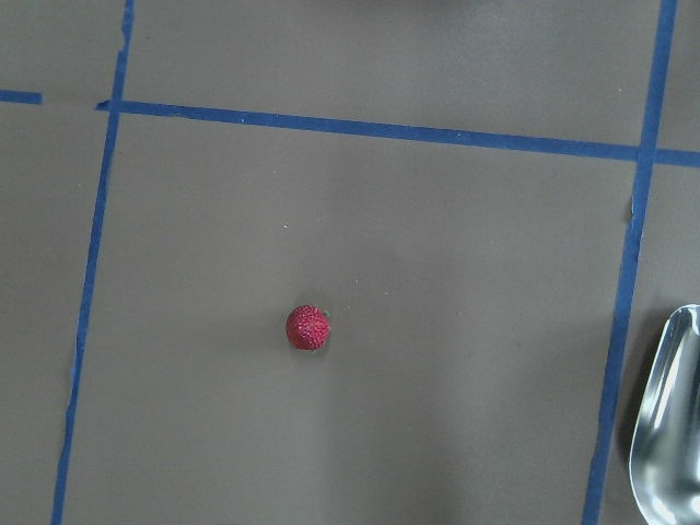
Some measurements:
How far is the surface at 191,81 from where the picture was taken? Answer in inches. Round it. 16 in.
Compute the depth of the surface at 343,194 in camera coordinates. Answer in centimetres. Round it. 37 cm.
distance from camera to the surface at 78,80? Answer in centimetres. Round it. 42 cm.
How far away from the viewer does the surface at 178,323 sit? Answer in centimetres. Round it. 40 cm.
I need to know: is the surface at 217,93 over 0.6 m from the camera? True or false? False.
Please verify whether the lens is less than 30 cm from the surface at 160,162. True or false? False.
